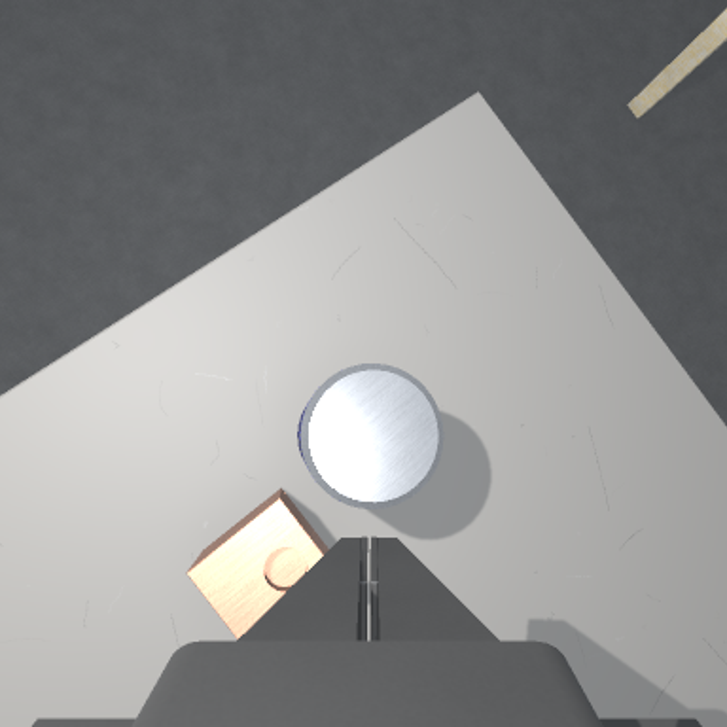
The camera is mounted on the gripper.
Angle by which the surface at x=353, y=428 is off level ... 0 deg
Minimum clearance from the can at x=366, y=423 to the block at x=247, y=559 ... 22 mm
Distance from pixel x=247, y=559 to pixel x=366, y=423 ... 108 mm
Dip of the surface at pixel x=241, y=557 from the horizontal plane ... 0 deg
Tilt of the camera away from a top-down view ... 10 deg
